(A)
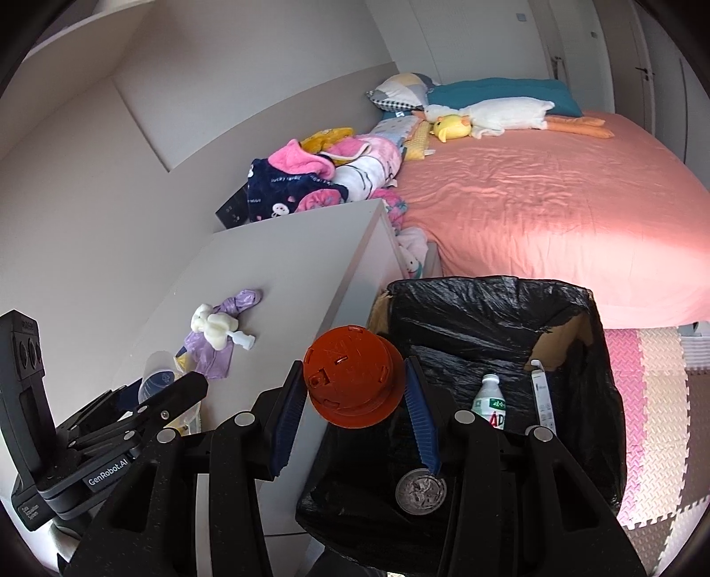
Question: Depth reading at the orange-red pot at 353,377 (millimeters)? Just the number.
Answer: 100

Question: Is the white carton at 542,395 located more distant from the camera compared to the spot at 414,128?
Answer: no

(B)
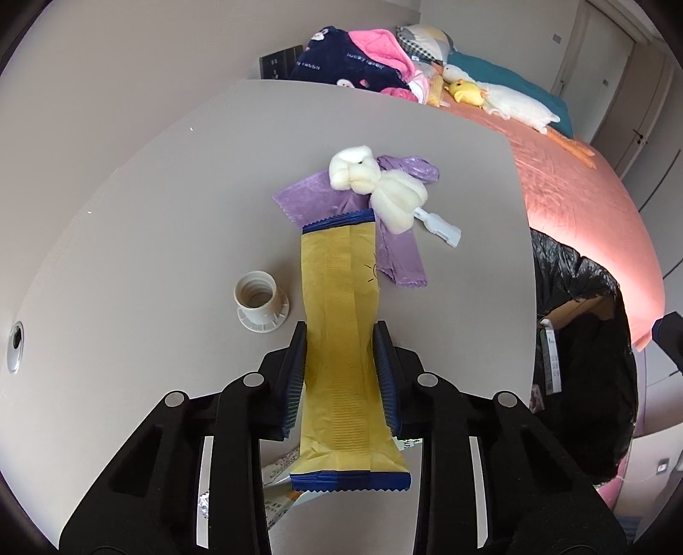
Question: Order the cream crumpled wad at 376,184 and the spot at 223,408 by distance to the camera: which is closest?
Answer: spot at 223,408

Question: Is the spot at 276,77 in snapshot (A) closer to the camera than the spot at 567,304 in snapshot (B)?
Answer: no

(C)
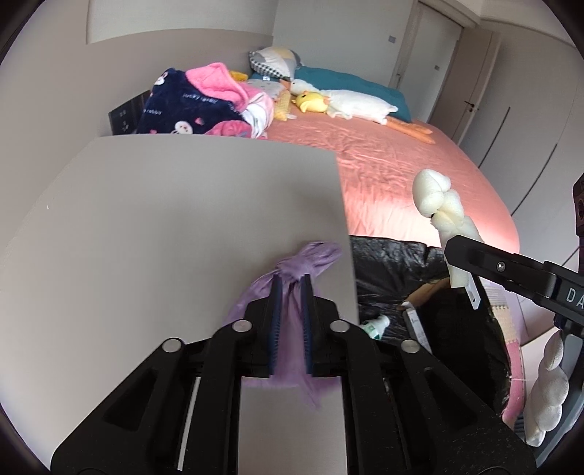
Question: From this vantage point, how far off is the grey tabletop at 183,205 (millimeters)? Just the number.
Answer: 225

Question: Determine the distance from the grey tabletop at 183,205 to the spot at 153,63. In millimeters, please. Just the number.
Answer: 537

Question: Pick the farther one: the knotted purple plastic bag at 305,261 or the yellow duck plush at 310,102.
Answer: yellow duck plush

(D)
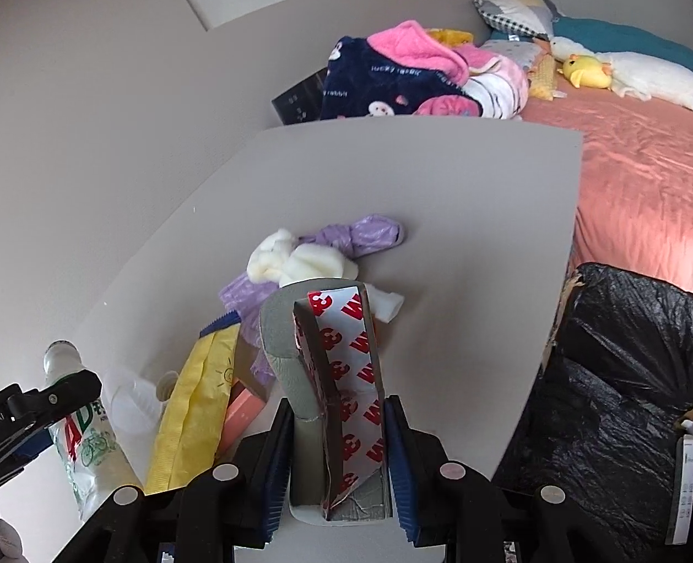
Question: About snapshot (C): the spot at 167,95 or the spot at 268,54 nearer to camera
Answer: spot at 167,95

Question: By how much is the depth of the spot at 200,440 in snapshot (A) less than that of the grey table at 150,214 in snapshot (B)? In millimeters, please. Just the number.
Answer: 129

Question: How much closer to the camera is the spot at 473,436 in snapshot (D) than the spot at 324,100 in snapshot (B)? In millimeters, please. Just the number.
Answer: 184

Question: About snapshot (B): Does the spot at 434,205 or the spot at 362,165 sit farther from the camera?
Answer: spot at 434,205

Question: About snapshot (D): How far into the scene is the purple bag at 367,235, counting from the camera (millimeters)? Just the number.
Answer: 230

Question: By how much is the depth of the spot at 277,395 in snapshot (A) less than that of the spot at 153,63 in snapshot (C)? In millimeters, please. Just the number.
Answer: 306

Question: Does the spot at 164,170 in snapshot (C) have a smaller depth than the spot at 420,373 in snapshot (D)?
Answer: no

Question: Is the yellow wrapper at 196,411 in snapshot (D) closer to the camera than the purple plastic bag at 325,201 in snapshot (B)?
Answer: yes

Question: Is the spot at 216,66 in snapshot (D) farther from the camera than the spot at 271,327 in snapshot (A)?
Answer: yes

